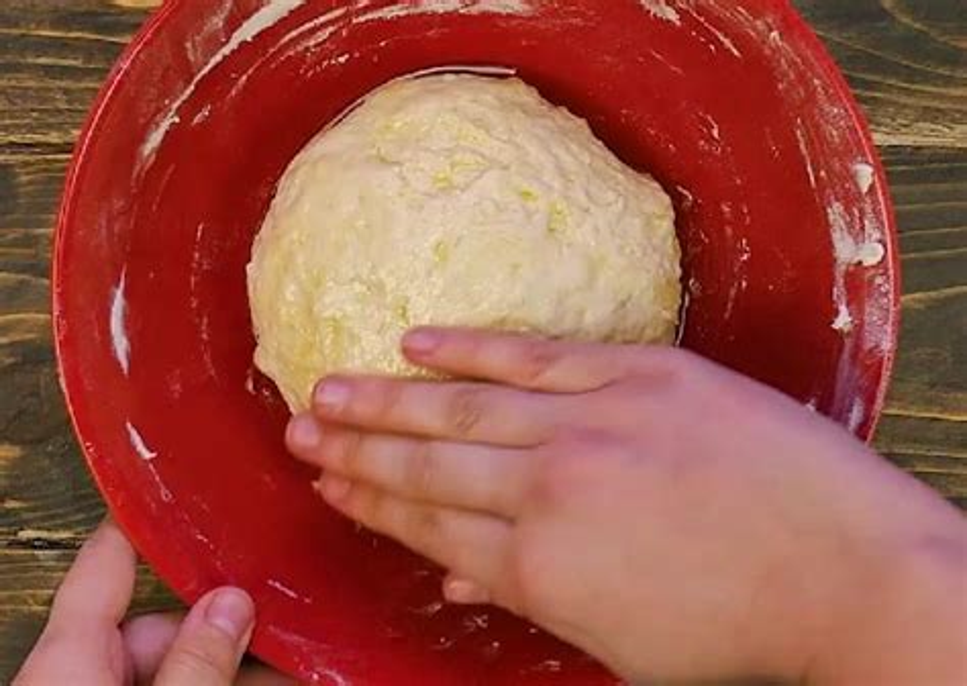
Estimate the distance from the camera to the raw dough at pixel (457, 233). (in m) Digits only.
0.765

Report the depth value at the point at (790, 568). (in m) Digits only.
0.675

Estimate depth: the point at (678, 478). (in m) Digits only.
0.680

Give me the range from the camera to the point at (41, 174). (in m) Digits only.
0.848

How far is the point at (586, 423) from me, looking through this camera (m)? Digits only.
0.690

